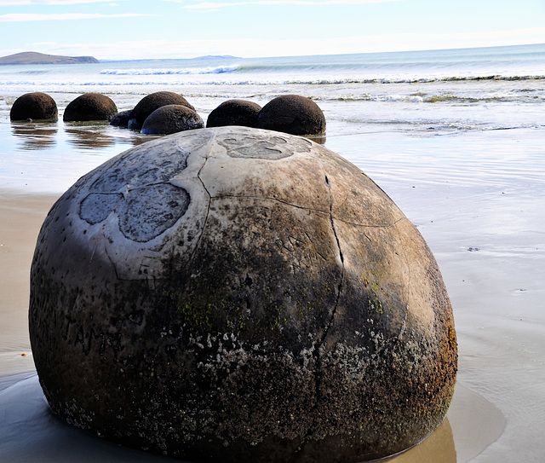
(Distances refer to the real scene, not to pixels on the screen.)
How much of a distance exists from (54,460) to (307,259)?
3.98 feet

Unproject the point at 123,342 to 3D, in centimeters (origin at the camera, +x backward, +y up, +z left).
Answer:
(-219, -39, 52)

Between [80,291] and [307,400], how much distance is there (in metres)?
0.91

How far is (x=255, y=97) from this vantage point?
29.4m

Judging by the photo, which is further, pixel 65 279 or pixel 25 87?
pixel 25 87

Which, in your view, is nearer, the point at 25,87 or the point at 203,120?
the point at 203,120

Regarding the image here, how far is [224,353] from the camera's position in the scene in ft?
6.95

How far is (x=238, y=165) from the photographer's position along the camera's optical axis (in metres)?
2.42

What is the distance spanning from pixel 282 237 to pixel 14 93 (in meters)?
43.0

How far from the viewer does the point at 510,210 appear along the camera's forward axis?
644 centimetres

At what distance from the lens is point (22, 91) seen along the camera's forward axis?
139 ft

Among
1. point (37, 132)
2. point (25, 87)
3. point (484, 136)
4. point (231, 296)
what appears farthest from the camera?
point (25, 87)

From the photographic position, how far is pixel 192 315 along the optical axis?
6.97 feet

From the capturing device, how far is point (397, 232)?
252cm

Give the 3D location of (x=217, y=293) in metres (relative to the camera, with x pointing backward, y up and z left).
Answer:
(-2.12, -0.21, 0.19)

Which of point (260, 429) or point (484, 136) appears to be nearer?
point (260, 429)

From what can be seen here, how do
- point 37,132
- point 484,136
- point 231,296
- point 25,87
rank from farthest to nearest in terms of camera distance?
point 25,87 > point 37,132 > point 484,136 > point 231,296

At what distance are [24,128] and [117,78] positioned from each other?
55.1m

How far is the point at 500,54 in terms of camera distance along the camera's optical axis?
70188 millimetres

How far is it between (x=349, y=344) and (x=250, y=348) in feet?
1.17

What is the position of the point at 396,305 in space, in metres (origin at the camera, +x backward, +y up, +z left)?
(-2.33, -0.28, -0.46)

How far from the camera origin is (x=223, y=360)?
2.12 m

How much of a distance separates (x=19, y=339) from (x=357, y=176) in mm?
2388
